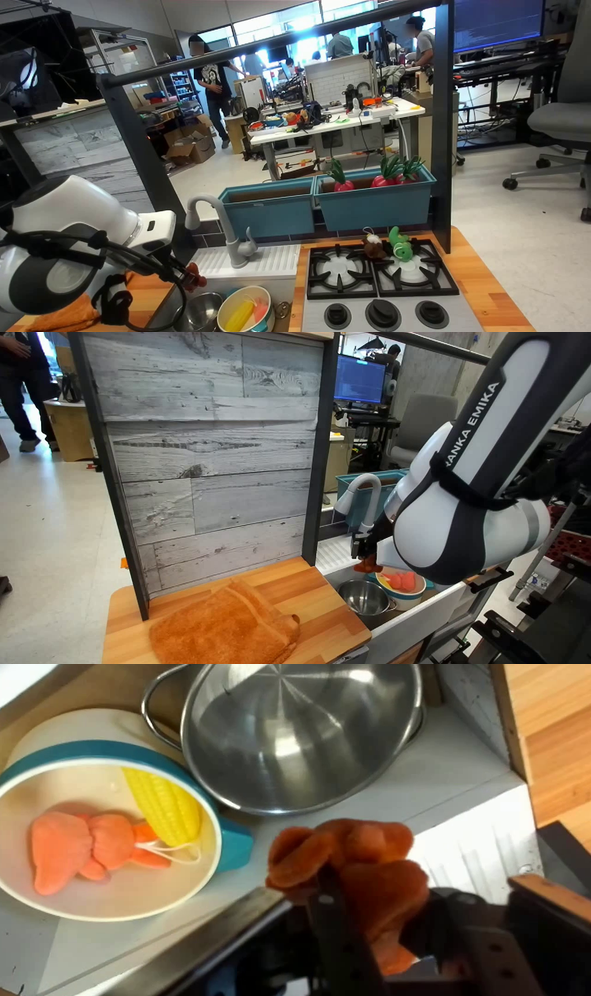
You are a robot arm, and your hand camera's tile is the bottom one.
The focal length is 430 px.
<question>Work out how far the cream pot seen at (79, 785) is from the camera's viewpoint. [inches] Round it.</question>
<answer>10 inches</answer>
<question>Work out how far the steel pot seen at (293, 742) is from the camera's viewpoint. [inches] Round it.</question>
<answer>10 inches</answer>
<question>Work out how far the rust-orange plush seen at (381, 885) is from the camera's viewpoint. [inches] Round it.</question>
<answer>5 inches</answer>
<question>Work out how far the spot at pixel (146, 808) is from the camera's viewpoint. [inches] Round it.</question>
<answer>10 inches</answer>
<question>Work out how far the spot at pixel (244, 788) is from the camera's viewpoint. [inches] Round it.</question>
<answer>9 inches</answer>
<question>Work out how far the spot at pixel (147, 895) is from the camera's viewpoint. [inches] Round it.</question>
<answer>11 inches</answer>
